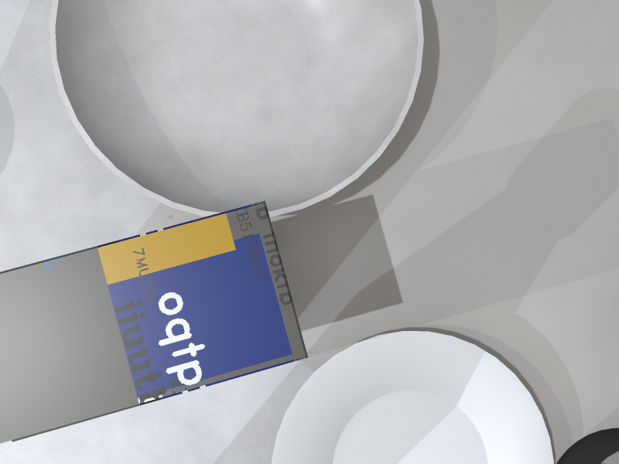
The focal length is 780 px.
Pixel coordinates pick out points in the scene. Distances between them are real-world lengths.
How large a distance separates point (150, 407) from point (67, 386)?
6.50 inches

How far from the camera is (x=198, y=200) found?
0.410 metres

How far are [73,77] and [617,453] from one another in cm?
34.6

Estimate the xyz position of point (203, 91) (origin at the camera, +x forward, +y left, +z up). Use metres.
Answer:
(0.445, 0.060, 0.080)

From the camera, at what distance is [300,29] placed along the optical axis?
450 mm

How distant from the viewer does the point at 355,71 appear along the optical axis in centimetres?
44.3

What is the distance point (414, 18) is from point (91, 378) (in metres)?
0.250

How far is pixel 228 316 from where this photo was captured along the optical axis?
0.285 m

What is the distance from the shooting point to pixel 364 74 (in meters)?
0.439

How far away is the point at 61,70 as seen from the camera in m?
0.399

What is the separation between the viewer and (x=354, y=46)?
444 millimetres

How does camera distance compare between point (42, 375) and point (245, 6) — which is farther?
point (245, 6)

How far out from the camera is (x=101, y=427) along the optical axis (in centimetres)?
43.7

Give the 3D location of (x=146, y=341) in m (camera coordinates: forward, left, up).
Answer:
(0.283, 0.059, -0.039)

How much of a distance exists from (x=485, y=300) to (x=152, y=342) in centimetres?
23.3

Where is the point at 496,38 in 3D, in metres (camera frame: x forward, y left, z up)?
(0.462, -0.110, 0.114)

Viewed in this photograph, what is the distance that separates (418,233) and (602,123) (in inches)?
5.05

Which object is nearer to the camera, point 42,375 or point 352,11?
point 42,375

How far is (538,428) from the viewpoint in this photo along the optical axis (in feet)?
1.434

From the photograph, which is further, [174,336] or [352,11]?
[352,11]
